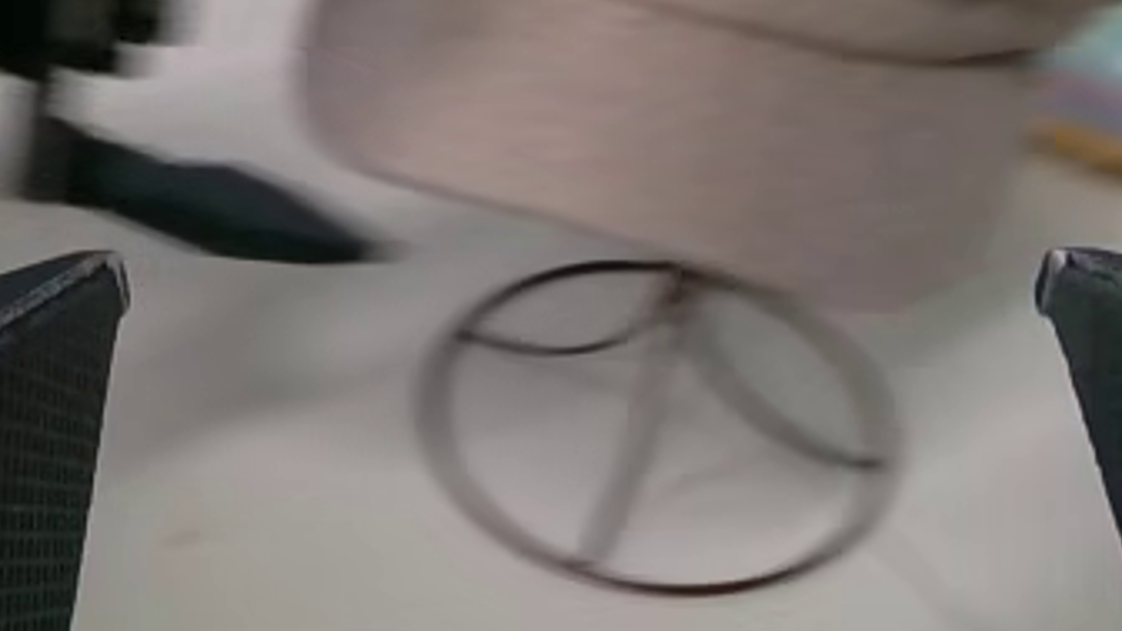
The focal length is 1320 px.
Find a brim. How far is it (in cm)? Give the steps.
Position in the image: (455, 71)
Edge pixels: (628, 242), (683, 18)
Size in the image = sqrt((683 - 628)^2 + (242 - 18)^2) = 231 px
Physical size ≈ 5.2 cm
Distance = focal length * physical size / size in the image = 1320 * 5.2 / 231 = 29.7 cm
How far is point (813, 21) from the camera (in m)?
0.29
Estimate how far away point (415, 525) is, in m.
0.40
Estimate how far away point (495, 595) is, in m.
0.38
